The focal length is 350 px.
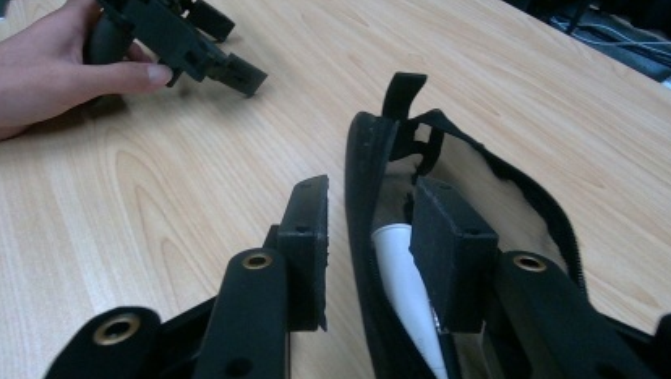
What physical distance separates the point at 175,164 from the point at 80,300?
104mm

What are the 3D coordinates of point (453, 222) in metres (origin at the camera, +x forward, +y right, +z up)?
(0.077, 0.026, -0.007)

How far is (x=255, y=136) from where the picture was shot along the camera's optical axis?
0.278 m

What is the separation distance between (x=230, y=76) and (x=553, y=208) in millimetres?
234

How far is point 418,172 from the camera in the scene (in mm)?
258

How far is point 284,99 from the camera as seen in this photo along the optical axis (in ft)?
1.006

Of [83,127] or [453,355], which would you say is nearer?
[453,355]

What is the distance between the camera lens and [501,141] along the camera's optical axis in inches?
11.49

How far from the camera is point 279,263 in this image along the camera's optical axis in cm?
6.8

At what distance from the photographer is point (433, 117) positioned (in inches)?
8.48

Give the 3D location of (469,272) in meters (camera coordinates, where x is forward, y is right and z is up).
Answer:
(0.075, 0.029, -0.018)

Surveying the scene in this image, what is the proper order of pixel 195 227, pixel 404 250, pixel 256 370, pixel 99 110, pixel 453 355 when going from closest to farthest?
pixel 256 370 < pixel 453 355 < pixel 404 250 < pixel 195 227 < pixel 99 110

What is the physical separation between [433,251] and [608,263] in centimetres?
21.3

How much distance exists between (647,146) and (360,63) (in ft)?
0.863

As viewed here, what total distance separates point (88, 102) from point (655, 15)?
2218 millimetres

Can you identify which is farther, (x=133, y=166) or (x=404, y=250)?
(x=133, y=166)

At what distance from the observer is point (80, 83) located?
0.775 feet

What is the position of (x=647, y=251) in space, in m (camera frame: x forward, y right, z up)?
(0.236, 0.211, -0.042)

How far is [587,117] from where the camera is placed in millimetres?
318

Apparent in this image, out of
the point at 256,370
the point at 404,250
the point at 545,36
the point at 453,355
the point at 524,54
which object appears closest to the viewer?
the point at 256,370

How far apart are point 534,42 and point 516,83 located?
3.48 inches

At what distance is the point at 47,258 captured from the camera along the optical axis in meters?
0.207

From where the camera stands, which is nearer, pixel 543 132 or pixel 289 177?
pixel 289 177
